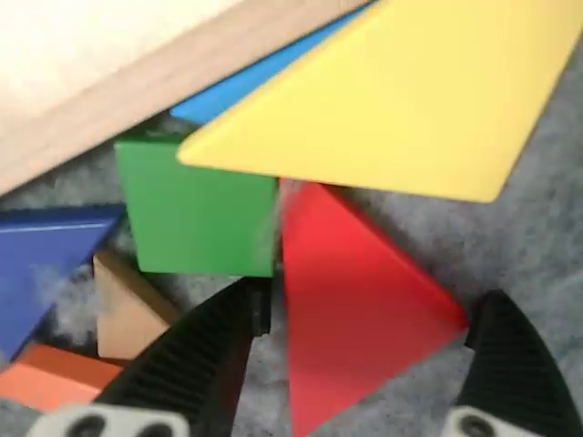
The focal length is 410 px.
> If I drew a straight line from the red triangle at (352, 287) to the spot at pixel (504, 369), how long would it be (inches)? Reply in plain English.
Somewhere around 1.5 inches.
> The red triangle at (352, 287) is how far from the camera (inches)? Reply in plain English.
The depth is 4.3 inches.
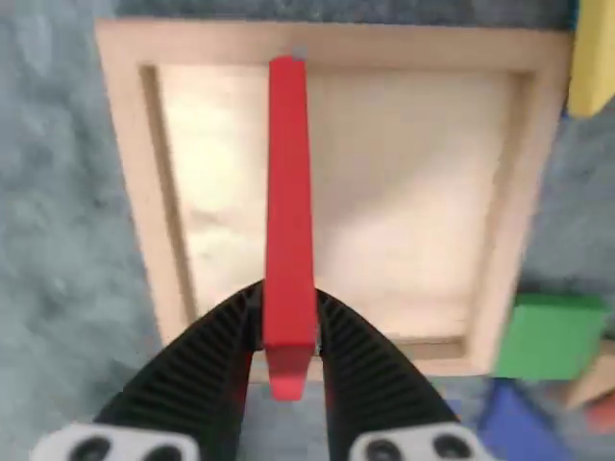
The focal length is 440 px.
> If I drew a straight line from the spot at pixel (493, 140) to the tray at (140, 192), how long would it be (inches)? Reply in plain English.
Somewhere around 4.2 inches.
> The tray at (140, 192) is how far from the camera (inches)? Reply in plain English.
The depth is 5.3 inches.
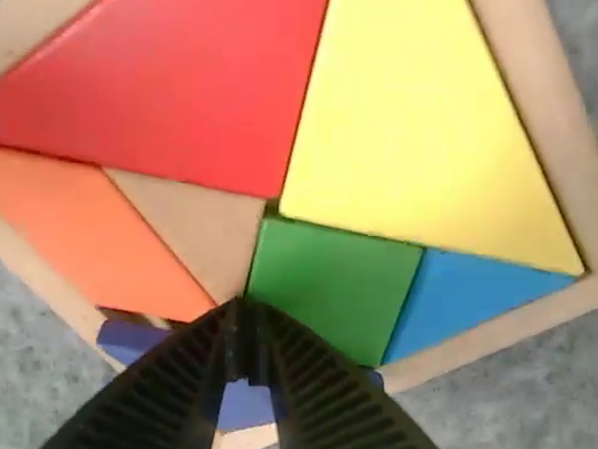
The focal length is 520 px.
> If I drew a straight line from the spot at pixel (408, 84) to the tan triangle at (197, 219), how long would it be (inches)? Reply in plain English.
Somewhere around 2.1 inches.
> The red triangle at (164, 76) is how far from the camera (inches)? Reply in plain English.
The depth is 4.0 inches.
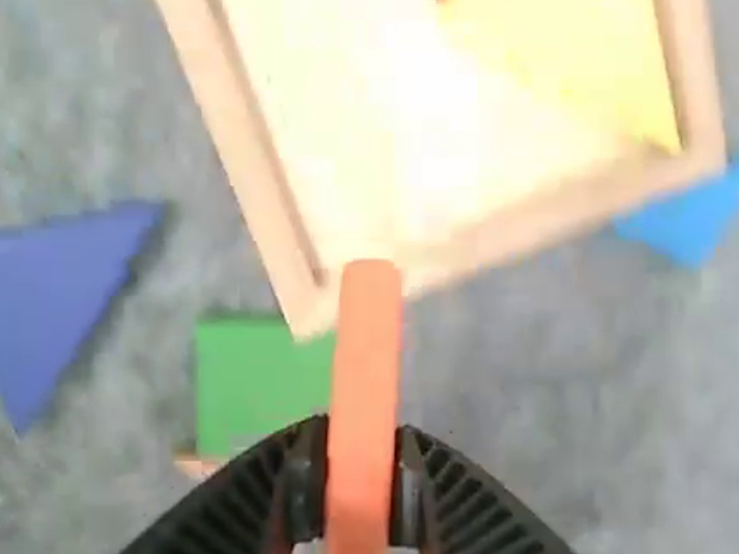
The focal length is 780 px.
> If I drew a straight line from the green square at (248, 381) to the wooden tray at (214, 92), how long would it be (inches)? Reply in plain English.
Somewhere around 2.8 inches.
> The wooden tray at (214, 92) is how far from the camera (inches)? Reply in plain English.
The depth is 6.9 inches.
